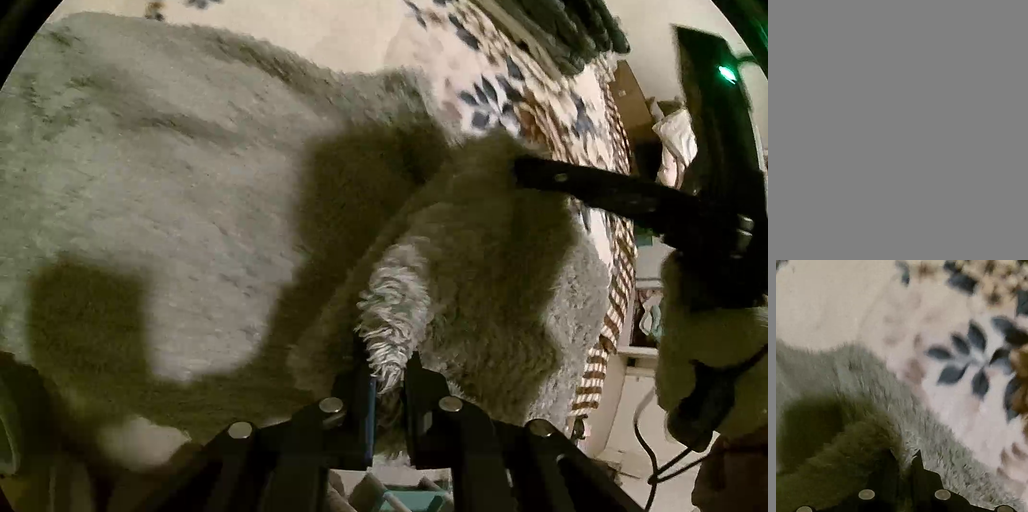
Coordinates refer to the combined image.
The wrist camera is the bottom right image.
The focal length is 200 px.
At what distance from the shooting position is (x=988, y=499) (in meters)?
0.148

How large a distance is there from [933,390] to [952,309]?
0.300 ft

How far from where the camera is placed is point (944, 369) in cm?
19.4

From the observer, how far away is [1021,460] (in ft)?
0.556

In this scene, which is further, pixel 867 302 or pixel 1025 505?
pixel 867 302

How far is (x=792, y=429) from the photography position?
182 mm

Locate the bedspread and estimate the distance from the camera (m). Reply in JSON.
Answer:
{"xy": [846, 278], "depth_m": 0.223}

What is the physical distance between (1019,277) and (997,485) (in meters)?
0.253

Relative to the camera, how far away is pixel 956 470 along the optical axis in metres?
0.159

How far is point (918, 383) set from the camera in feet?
0.624

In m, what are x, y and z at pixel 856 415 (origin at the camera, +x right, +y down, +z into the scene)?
(-0.040, 0.025, 0.175)

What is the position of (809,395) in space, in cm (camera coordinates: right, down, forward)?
(-9.1, 0.8, 18.9)

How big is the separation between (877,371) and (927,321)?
0.073m

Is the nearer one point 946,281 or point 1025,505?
point 1025,505

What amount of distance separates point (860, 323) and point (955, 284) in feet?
0.382

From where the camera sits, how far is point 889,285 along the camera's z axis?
0.217m

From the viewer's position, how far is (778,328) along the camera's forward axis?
0.694 feet
